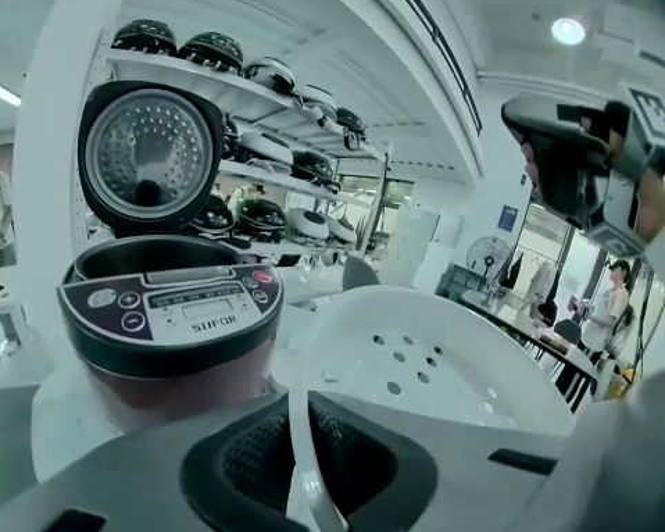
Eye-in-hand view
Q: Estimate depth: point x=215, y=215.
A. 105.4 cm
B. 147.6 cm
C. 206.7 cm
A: A. 105.4 cm
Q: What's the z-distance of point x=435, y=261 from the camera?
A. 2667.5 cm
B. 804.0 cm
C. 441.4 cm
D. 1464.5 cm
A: C. 441.4 cm
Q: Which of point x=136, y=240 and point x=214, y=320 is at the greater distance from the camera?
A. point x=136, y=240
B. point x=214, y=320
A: A. point x=136, y=240
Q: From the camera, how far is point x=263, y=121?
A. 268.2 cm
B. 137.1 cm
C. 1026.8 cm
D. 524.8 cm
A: B. 137.1 cm
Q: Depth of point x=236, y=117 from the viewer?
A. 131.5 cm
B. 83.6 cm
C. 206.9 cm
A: A. 131.5 cm
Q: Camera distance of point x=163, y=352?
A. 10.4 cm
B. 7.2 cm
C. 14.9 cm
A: A. 10.4 cm
